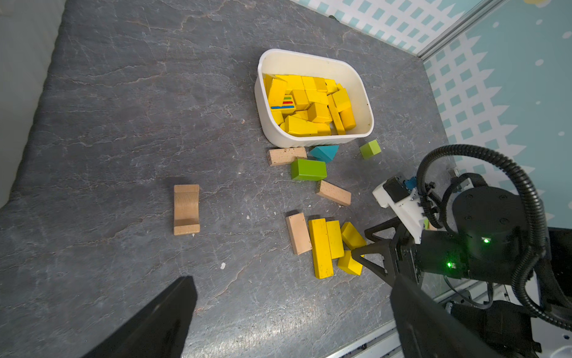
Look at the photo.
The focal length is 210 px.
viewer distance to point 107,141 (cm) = 27.2
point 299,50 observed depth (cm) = 47.5
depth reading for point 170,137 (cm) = 30.7
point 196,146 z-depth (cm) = 32.0
